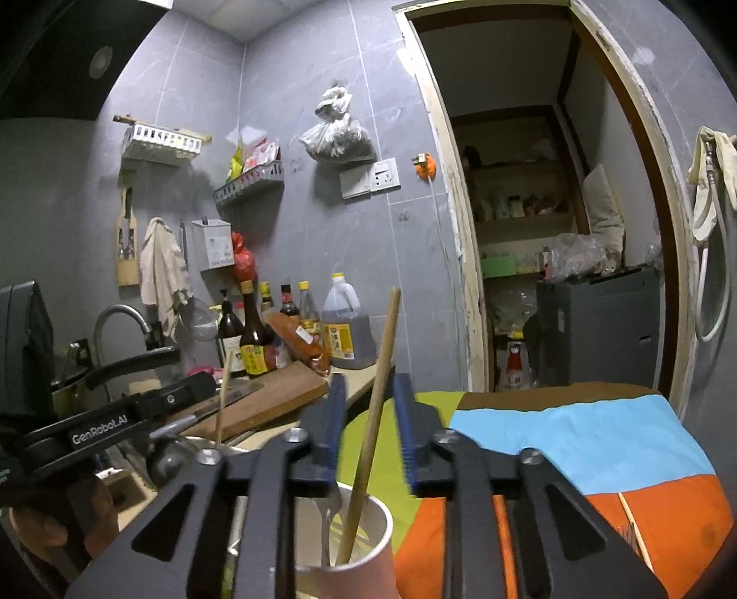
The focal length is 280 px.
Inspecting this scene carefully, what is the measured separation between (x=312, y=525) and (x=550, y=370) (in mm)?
1400

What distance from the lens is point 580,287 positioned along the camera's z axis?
0.82 m

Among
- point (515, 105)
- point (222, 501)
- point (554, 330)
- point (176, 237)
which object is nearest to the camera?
point (222, 501)

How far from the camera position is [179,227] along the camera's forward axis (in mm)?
726

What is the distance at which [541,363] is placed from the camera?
51.92 inches

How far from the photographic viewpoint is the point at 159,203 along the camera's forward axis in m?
0.65

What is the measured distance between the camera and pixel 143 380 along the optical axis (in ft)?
1.84

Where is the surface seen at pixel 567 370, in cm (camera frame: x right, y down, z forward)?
(80.2, 25.1, 90.1)

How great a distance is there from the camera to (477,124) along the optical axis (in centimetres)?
166.3

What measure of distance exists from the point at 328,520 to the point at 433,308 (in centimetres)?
63.7

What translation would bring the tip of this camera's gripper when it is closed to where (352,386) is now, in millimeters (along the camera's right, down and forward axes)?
(-30, 136, 473)

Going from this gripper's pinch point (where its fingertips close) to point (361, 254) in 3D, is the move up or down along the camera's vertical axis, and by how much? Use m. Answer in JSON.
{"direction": "up", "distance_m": 0.184}

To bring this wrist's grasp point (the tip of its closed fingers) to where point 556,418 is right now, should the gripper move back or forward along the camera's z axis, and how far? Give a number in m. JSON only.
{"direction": "forward", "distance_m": 0.164}

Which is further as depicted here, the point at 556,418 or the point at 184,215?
the point at 184,215

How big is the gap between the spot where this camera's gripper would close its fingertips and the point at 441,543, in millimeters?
177

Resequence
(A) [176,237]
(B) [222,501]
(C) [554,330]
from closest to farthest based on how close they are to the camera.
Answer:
1. (B) [222,501]
2. (A) [176,237]
3. (C) [554,330]

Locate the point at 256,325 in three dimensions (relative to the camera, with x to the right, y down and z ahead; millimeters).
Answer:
(-297, 50, 730)

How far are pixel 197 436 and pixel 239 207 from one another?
841mm

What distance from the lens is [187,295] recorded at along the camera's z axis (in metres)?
0.71

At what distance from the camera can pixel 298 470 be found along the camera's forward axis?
68 mm

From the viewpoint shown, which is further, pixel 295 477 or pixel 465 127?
pixel 465 127

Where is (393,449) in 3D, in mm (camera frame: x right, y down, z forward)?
(35, 180, 326)

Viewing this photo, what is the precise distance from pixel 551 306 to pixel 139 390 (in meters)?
1.52

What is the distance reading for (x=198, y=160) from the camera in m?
0.77

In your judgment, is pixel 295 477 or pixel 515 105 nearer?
pixel 295 477

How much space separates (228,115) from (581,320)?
161.2cm

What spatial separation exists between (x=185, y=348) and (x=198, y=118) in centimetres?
83.3
